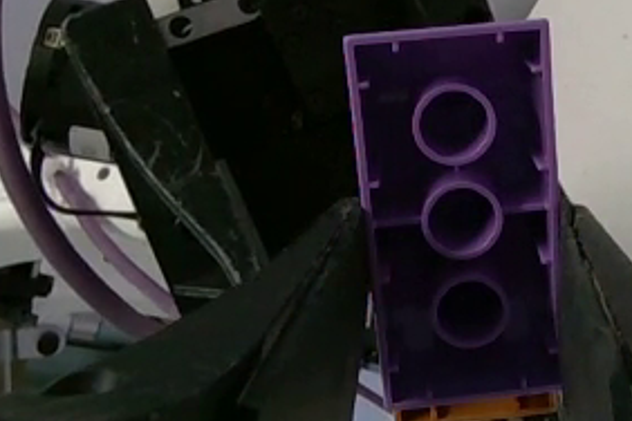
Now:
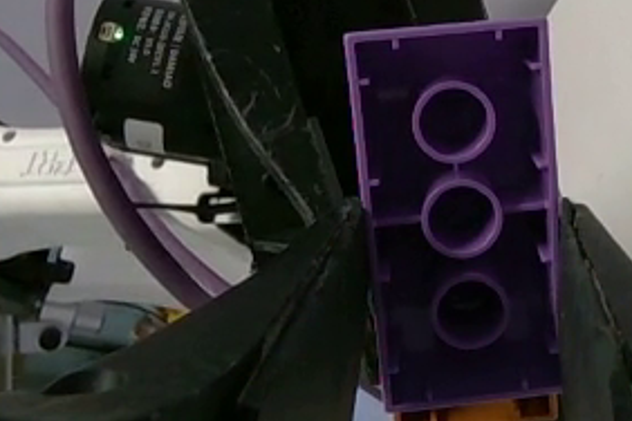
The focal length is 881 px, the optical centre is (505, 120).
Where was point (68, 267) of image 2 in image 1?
[47, 281]
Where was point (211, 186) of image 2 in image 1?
hidden
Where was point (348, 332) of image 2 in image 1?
on the gripper
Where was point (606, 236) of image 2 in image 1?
on the gripper
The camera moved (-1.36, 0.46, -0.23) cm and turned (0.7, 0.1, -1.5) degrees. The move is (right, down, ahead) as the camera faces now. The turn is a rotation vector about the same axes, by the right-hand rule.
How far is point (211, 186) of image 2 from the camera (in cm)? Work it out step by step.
Match in image 1: hidden, so can't triangulate
Depth by eye ≈ 38.7 cm
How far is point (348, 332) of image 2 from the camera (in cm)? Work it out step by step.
Match in image 1: it moves with the camera, so can't triangulate
Depth by eye ≈ 11.9 cm
